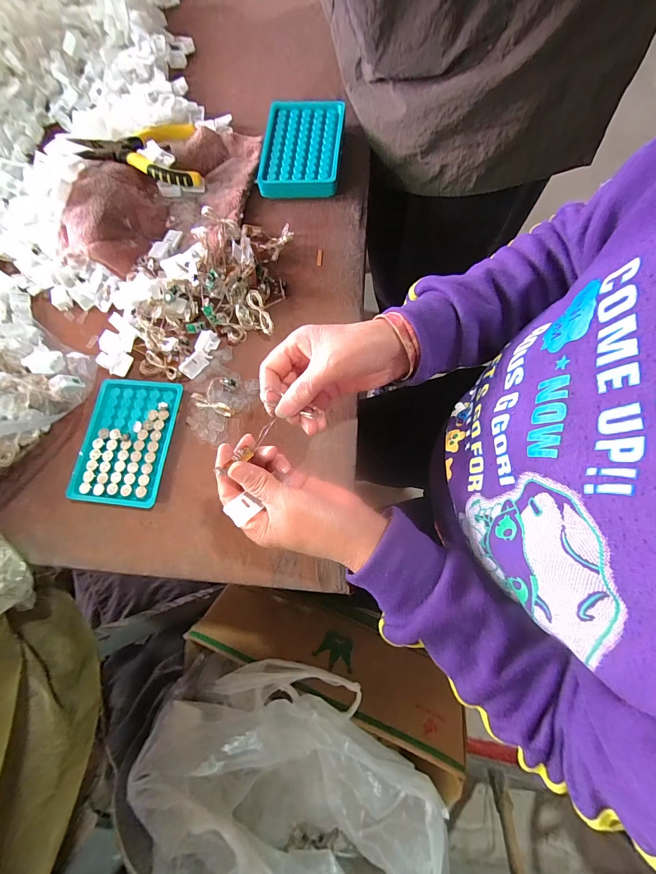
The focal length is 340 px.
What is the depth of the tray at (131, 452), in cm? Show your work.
Opposite edges: (138, 380), (107, 504)
Real size ≈ 13.4 cm
Size in the image = sqrt((138 - 107)^2 + (504 - 380)^2) = 128 px
Depth = focal length * real size / size in the image = 340 * 13.4 / 128 = 35.6 cm
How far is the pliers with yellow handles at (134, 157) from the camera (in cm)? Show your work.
Opposite edges: (69, 138), (194, 134)
Real size ≈ 15.7 cm
Size in the image = sqrt((194 - 69)^2 + (138 - 134)^2) = 125 px
Depth = focal length * real size / size in the image = 340 * 15.7 / 125 = 42.7 cm
